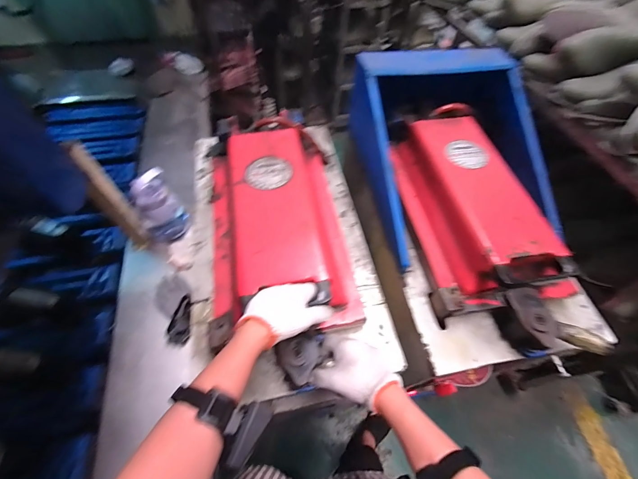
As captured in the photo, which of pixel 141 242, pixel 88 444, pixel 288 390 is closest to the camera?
pixel 288 390

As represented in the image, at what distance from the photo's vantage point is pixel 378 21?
1772 millimetres

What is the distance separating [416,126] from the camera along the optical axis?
2.524ft

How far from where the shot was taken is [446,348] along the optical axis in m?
0.58

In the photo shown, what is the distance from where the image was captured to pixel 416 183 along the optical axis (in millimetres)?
736

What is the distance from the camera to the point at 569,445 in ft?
4.10

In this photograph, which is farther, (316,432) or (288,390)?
(316,432)

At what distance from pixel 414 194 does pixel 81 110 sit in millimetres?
1368

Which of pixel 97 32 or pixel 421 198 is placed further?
pixel 97 32

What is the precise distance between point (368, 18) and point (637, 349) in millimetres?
1956

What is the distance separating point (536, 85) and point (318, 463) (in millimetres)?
1456

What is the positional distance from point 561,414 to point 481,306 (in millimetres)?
1197

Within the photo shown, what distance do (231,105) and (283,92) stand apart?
38.6 cm

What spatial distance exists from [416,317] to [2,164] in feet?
2.43

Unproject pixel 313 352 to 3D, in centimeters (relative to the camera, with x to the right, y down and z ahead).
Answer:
(-1.0, 19.2, 50.3)

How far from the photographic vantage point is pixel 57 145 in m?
0.56

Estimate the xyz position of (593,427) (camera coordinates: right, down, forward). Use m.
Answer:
(1.189, 0.813, 1.280)

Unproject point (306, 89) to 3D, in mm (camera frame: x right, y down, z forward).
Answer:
(-91, -1075, 2124)

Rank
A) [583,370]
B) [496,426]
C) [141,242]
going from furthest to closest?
[496,426]
[583,370]
[141,242]

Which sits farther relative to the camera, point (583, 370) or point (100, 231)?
point (583, 370)

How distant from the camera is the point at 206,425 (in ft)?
1.05

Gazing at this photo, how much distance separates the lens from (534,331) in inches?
21.17

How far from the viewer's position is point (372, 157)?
738mm
